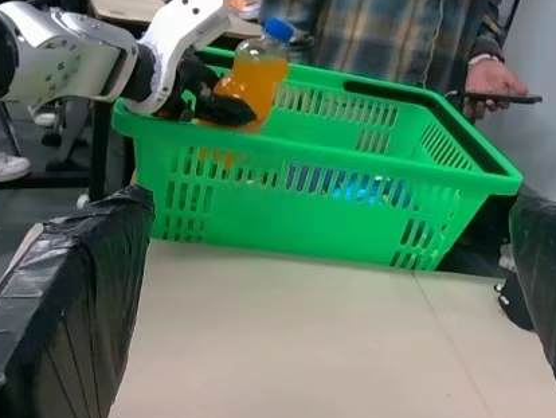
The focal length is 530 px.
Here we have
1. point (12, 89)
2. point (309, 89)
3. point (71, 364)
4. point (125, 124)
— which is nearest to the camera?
point (71, 364)

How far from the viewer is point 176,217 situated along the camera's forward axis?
1.732 ft

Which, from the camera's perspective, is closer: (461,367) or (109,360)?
(109,360)

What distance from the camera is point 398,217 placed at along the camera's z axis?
1.866 ft

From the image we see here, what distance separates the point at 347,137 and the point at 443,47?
1.061 feet

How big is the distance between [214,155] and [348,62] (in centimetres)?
49.3

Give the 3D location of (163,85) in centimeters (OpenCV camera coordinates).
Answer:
(-9.6, -10.4, 43.7)

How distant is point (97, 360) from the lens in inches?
2.92

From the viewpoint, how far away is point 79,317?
0.067 metres

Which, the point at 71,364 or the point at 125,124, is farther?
the point at 125,124

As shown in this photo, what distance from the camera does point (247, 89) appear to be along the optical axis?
0.508m

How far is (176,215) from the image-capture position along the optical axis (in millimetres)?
527

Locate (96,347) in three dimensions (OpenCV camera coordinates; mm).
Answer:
(-25, 19, 73)

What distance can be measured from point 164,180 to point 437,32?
0.636 metres

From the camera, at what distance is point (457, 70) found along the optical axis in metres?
1.003

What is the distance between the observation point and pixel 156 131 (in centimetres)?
46.4

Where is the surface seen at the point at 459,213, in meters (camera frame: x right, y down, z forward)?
(0.196, 0.004, 0.571)

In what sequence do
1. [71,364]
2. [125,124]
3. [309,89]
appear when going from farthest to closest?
1. [309,89]
2. [125,124]
3. [71,364]

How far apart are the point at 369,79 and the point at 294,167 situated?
308mm

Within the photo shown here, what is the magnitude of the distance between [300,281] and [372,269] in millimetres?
96

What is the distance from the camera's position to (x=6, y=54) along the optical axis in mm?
310

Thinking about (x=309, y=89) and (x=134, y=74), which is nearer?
(x=134, y=74)

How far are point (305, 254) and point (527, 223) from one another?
1.573ft
